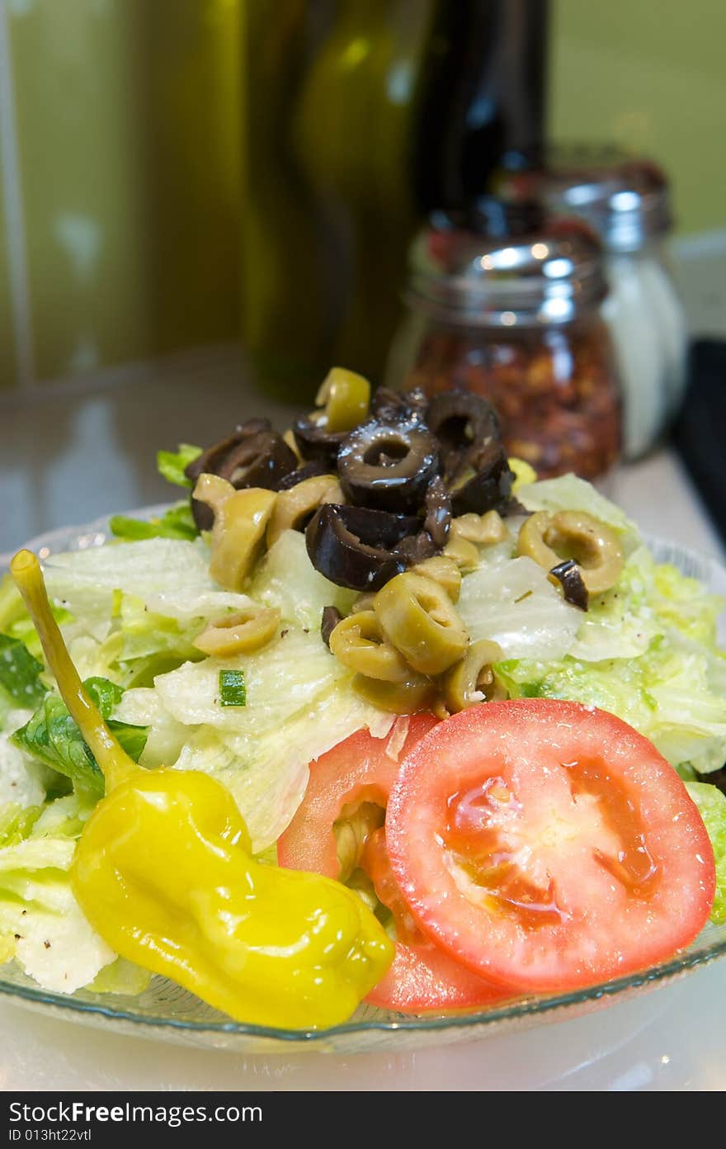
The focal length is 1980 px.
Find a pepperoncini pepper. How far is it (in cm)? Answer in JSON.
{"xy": [207, 881], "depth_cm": 39.1}
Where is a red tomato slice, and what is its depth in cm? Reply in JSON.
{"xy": [547, 846], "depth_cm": 40.2}
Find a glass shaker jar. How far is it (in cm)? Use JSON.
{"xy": [631, 278], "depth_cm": 70.0}
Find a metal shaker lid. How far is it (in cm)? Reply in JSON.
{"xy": [506, 266], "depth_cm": 61.4}
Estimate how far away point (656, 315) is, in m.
0.708
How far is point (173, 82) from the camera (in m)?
0.724
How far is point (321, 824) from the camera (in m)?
0.417
